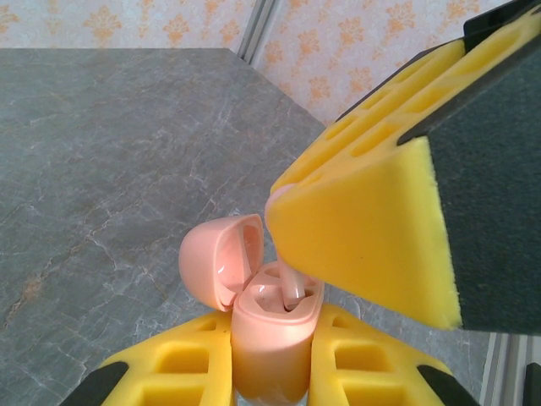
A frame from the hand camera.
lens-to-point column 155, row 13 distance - 22.3 inches
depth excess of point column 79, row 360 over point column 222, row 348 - 6.6 inches
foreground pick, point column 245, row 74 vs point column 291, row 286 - point column 291, row 286
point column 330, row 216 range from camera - 2.5 inches
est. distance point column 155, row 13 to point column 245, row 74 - 7.9 inches
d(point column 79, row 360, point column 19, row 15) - 17.7 inches
